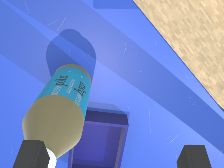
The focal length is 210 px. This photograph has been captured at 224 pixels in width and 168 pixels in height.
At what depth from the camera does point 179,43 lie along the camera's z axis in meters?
1.002

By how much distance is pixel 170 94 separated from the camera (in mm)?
374

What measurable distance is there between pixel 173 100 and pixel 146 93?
0.170 ft

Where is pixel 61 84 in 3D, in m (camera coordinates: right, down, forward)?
(-0.063, 0.001, 0.267)

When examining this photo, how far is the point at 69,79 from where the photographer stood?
288 mm

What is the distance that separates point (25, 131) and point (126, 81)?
195 millimetres

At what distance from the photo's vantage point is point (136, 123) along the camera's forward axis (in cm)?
39.5

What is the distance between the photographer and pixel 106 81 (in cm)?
36.3

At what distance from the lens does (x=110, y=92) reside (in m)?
0.371

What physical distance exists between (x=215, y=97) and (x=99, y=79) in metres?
0.943

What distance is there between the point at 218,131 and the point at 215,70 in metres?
0.740

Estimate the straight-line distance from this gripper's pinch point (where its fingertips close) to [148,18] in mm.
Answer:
907

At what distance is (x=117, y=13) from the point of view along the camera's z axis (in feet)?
1.055

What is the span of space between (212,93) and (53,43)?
0.990 m

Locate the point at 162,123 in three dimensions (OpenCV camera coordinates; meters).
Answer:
(0.094, 0.075, 0.397)

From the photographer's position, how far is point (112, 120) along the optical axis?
0.362 meters

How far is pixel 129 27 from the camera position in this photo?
0.330 metres

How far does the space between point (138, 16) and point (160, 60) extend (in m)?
0.080

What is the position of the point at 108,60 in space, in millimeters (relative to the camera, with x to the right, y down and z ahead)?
(-6, -39, 349)
